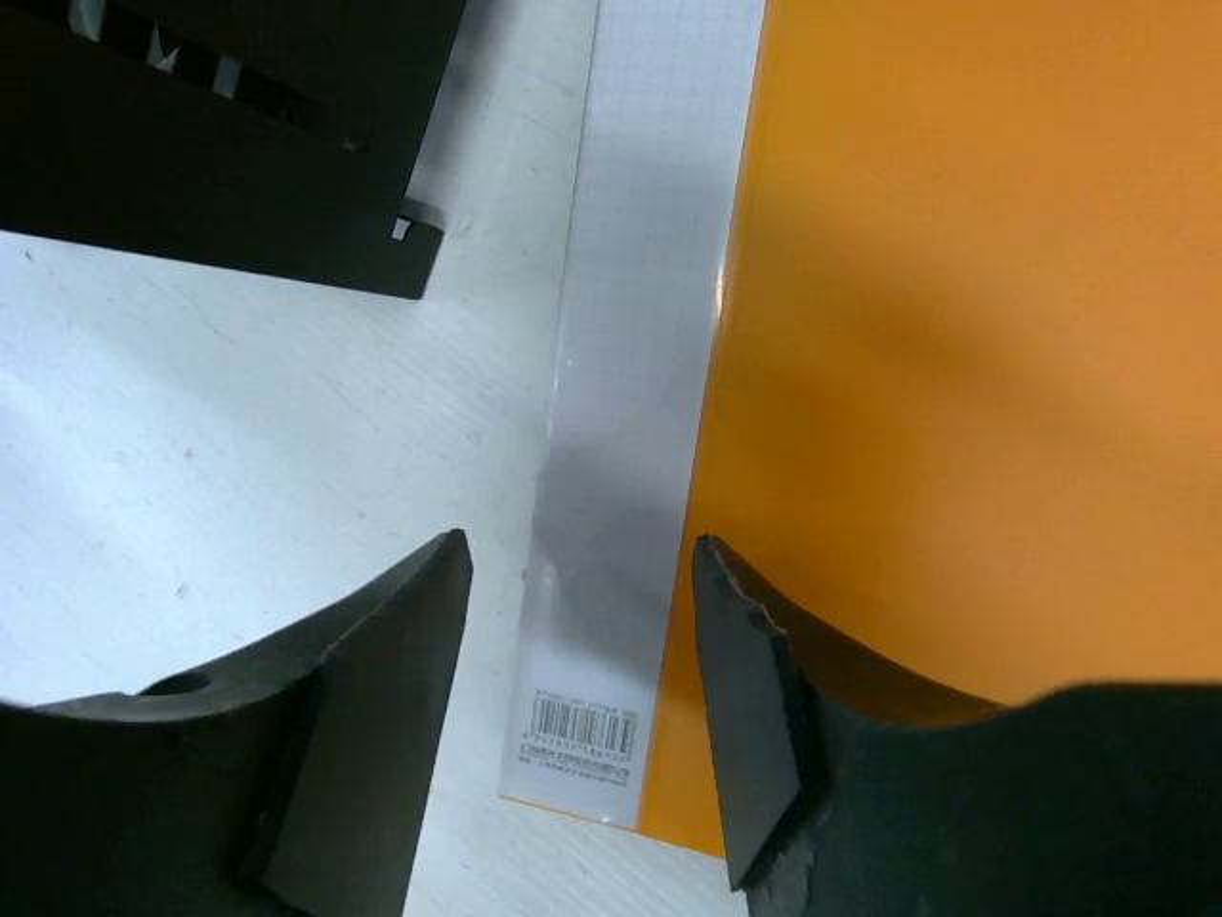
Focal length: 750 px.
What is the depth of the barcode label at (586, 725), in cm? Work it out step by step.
Actual size ~ 2.8 cm
Opposite edges: (533, 714), (634, 736)
Size in the image = sqrt((634 - 533)**2 + (736 - 714)**2) = 103 px
Depth = focal length * actual size / size in the image = 750 * 2.8 / 103 = 20.4 cm
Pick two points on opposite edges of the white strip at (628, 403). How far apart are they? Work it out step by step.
Actual size ~ 3.5 cm
Opposite edges: (554, 392), (698, 414)
Size in the image = sqrt((698 - 554)**2 + (414 - 392)**2) = 146 px
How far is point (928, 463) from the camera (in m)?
0.15
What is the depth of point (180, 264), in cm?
22.6
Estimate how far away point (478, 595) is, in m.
0.20
